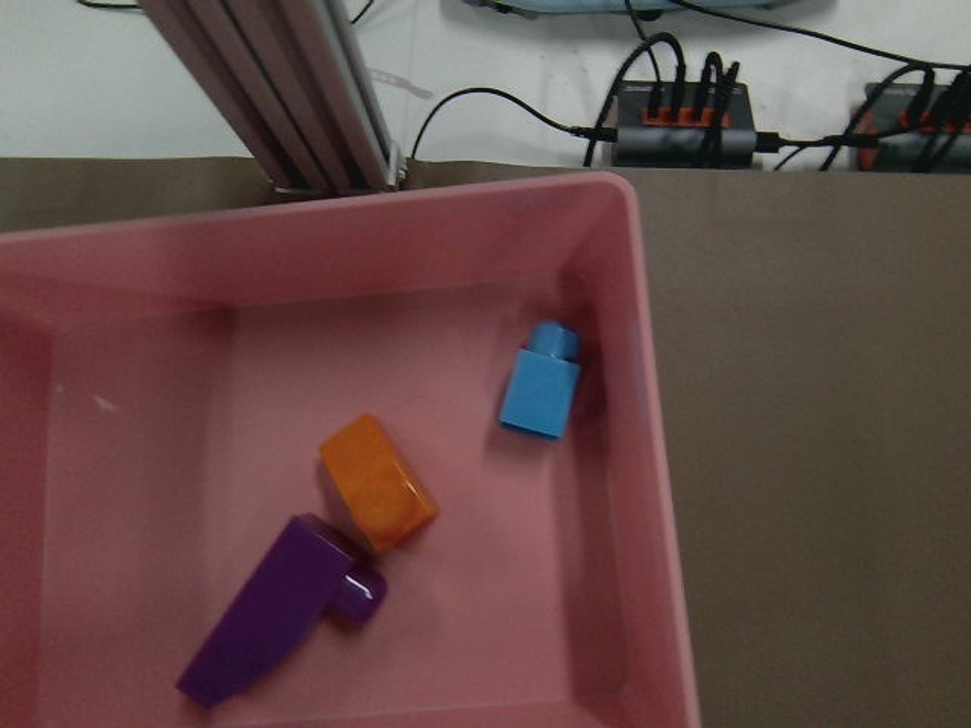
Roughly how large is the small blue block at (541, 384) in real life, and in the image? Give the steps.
Actual span ≈ 5.7 cm
Edges: (528, 433), (559, 325)
Span in the image = √((559 − 528)² + (433 − 325)²) = 112 px
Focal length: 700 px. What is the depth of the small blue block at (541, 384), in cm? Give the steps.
Depth = focal length × actual span / span in the image = 700 × 5.7 / 112 = 35.6 cm
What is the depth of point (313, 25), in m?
0.249
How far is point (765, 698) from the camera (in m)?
0.341
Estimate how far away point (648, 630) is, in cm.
30.2
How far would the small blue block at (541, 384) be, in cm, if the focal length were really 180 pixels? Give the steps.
Depth = focal length × actual span / span in the image = 180 × 5.7 / 112 = 9.2 cm
